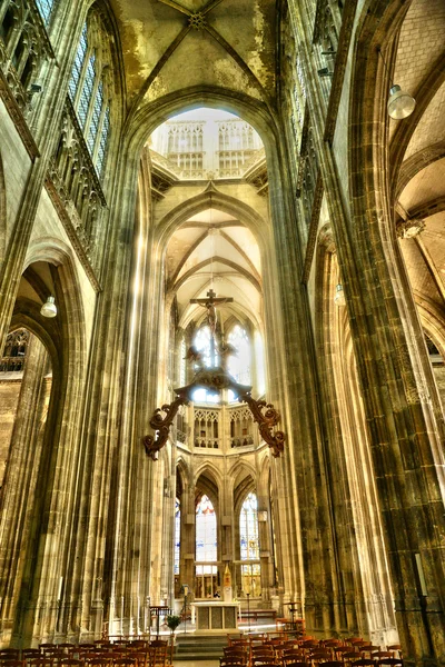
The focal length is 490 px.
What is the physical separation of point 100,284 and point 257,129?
30.8ft

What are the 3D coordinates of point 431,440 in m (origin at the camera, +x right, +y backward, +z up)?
(2.66, -6.27, -1.37)

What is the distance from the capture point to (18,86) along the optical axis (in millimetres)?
9227

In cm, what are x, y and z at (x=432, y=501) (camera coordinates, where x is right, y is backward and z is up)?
(257, -602, -207)

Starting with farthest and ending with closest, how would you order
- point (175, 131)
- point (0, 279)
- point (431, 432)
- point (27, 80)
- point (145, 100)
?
point (175, 131)
point (145, 100)
point (27, 80)
point (0, 279)
point (431, 432)

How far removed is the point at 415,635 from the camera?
230 inches

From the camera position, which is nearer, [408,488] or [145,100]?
[408,488]

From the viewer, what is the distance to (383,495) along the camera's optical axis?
6742mm

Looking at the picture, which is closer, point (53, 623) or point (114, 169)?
point (53, 623)

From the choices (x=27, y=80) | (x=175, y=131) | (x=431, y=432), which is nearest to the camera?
(x=431, y=432)

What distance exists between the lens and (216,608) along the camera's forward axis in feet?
47.1

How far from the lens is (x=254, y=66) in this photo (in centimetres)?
1905

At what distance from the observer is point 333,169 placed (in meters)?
9.68

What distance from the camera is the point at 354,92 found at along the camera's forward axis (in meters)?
8.20

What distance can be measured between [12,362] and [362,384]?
1886 centimetres

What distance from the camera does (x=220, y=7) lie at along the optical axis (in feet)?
59.3

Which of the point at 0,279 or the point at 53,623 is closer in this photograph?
the point at 0,279

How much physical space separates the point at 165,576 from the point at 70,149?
19.7 metres

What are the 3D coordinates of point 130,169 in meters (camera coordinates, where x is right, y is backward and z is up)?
(-3.30, -17.66, 5.90)

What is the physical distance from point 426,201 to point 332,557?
953 centimetres

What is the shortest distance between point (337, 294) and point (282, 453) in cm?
865

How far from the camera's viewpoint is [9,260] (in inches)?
344

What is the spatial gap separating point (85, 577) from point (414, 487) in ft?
29.2
